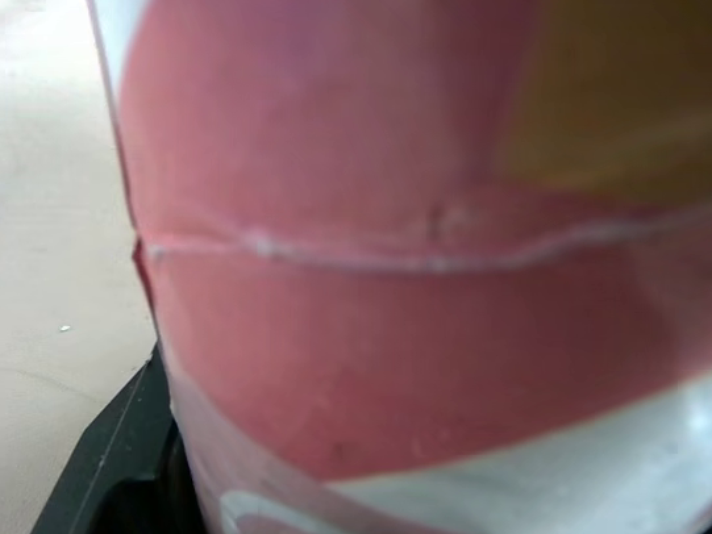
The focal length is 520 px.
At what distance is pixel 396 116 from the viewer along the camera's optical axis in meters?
0.062

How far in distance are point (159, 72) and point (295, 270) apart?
3.3cm

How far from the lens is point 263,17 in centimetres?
6.1

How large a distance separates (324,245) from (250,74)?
23mm

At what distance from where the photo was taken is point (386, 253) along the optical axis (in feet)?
0.210

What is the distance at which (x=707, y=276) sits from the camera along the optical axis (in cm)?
6.5

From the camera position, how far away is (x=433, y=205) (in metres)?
0.063

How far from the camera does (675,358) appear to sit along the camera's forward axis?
0.214 feet

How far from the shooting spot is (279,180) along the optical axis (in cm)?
6.7

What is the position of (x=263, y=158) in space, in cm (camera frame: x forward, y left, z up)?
(6.7, 1.2, 1.4)

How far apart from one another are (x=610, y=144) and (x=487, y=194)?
0.015 metres

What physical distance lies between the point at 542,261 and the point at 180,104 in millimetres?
52

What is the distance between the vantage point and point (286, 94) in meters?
0.063

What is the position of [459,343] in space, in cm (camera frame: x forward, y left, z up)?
(6.1, -1.2, -0.9)

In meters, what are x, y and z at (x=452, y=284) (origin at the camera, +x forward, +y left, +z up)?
(0.062, -0.011, -0.002)

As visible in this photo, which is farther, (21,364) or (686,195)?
(21,364)

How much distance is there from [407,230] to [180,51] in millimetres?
38

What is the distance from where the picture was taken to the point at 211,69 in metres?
0.066

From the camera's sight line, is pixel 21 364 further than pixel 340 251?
Yes
